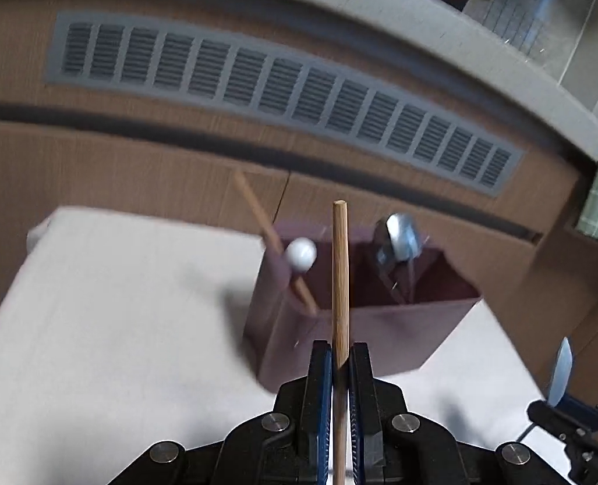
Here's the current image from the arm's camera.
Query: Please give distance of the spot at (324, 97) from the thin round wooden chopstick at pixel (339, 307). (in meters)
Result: 0.293 m
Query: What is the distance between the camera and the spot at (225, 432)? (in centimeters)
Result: 22.9 cm
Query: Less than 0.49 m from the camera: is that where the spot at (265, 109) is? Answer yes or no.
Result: yes
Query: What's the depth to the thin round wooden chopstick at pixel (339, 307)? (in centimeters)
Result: 11.4 cm
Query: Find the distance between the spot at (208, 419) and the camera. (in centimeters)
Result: 23.3 cm
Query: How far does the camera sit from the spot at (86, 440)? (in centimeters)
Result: 18.4 cm
